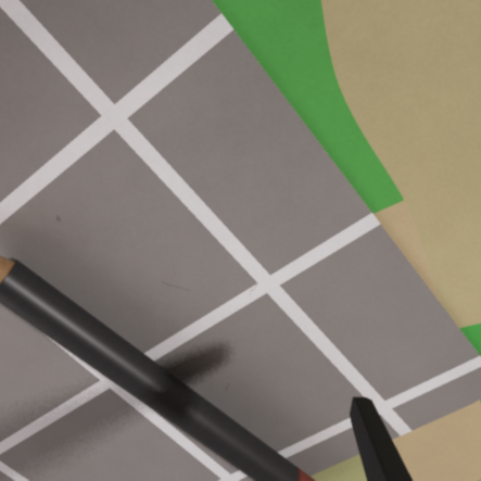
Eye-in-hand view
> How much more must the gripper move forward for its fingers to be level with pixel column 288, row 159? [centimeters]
Around 3.4 centimeters to go.
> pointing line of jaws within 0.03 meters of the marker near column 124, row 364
Yes
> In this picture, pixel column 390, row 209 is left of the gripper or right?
Easy: right.
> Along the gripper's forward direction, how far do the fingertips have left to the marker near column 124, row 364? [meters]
0.027 meters or so.
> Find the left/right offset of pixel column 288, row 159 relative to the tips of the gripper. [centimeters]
Best guess: 3.1 centimeters right.
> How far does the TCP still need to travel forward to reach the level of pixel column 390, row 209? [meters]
Approx. 0.034 meters.
